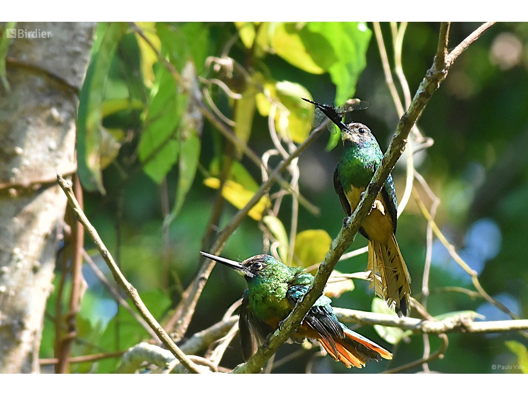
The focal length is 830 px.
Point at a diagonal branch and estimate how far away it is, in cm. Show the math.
Position in the image: (355, 216)
Edges: (253, 372), (448, 31)
Apparent span = √((448 - 253)² + (372 - 31)²) = 393 px
Physical span ≈ 29.3 cm
Depth = focal length · physical span / apparent span = 830 · 29.3 / 393 = 61.9 cm
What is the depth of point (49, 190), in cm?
86.8
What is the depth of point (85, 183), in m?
0.91
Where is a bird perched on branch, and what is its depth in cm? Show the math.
Position in the image: (380, 211)
Edges: (332, 107), (404, 315)
Apparent span = √((404 - 332)² + (315 - 107)²) = 220 px
Physical span ≈ 19.1 cm
Depth = focal length · physical span / apparent span = 830 · 19.1 / 220 = 72.1 cm
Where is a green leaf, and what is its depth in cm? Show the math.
Position in the image: (95, 109)
Edges: (84, 187), (110, 23)
Apparent span = √((110 - 84)² + (187 - 23)²) = 166 px
Physical span ≈ 17.9 cm
Depth = focal length · physical span / apparent span = 830 · 17.9 / 166 = 89.5 cm
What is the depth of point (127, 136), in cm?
103.8
